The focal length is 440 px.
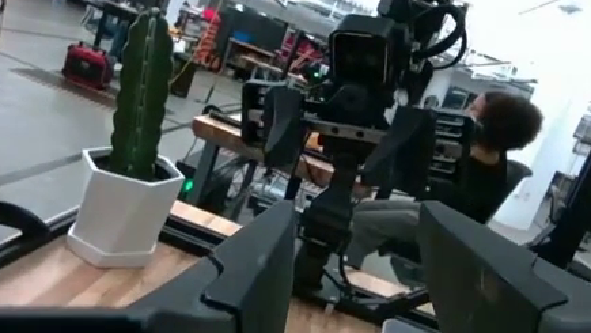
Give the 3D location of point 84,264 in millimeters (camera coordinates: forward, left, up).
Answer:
(641, 294, -136)

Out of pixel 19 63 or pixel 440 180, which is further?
pixel 19 63

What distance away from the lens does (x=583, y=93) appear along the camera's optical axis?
4.379 m

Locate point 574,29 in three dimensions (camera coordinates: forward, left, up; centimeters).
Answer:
(431.8, -291.2, 143.3)

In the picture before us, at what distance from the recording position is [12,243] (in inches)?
23.84

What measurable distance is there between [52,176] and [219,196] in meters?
1.207

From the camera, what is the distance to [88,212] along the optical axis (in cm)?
63.3

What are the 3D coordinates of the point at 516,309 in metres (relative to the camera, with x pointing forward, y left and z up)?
(0.063, -0.033, -0.021)

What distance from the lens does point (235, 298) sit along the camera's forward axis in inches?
2.43

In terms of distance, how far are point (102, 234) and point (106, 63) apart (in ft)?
16.379

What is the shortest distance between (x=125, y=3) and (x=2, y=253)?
516.5cm

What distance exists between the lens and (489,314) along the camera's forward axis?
7.1 cm

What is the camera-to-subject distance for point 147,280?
2.153 ft

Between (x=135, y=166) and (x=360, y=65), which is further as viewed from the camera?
(x=135, y=166)

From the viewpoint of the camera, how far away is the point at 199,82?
17.366ft

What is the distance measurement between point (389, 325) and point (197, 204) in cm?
162.1

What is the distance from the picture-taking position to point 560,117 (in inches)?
177.64

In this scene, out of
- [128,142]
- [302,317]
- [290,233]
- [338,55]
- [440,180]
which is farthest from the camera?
[302,317]

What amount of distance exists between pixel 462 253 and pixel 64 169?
11.170 feet

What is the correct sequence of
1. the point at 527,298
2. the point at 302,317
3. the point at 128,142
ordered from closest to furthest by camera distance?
1. the point at 527,298
2. the point at 128,142
3. the point at 302,317

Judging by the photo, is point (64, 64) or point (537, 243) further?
point (64, 64)

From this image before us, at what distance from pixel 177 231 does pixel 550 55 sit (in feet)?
16.054

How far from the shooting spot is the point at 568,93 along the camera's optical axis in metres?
4.448
